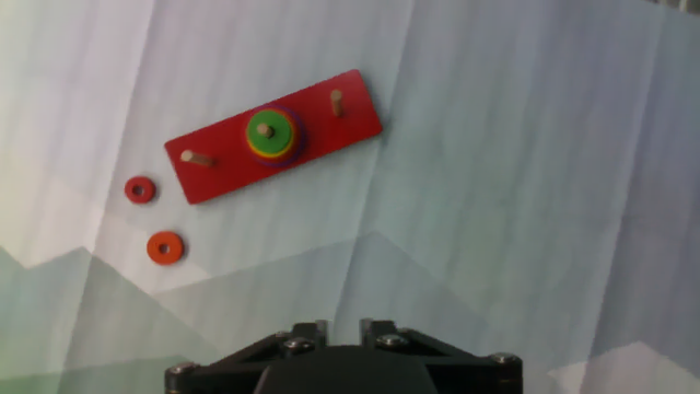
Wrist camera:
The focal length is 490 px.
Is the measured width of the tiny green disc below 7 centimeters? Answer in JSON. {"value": true}
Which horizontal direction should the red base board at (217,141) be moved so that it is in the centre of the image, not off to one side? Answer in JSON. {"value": "right"}
